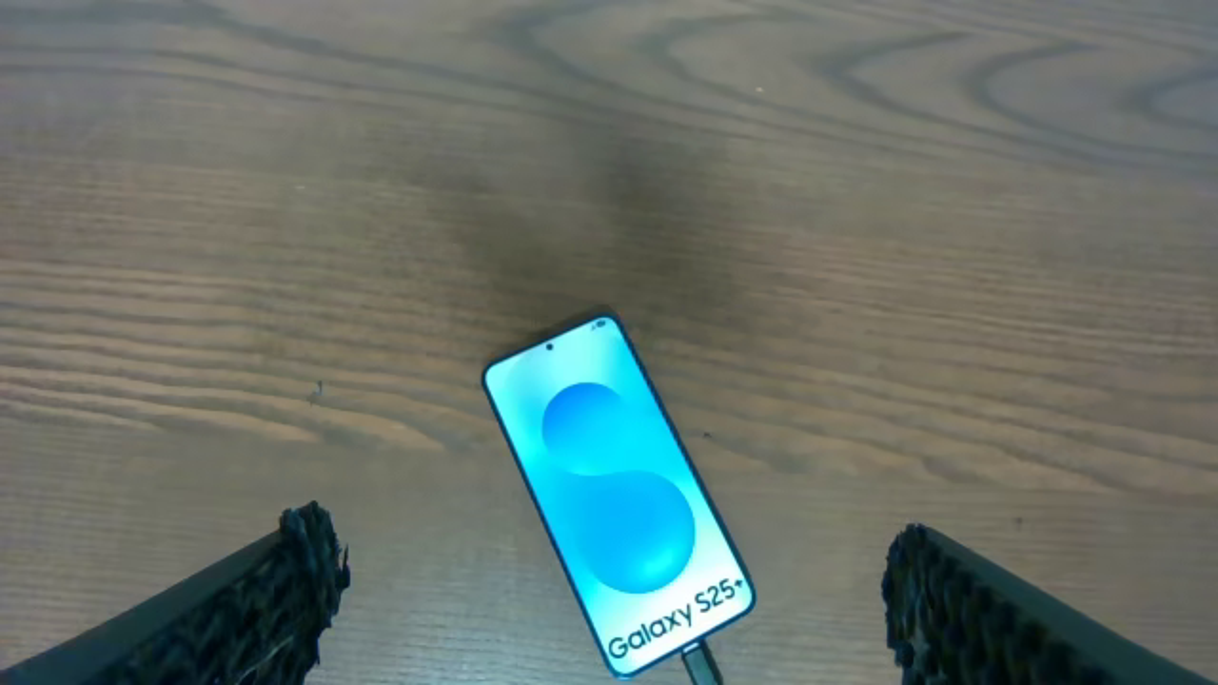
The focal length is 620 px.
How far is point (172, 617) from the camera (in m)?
0.067
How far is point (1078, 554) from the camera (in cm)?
30.7
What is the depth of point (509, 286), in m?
0.327
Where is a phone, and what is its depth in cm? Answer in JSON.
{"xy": [657, 573], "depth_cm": 28.2}
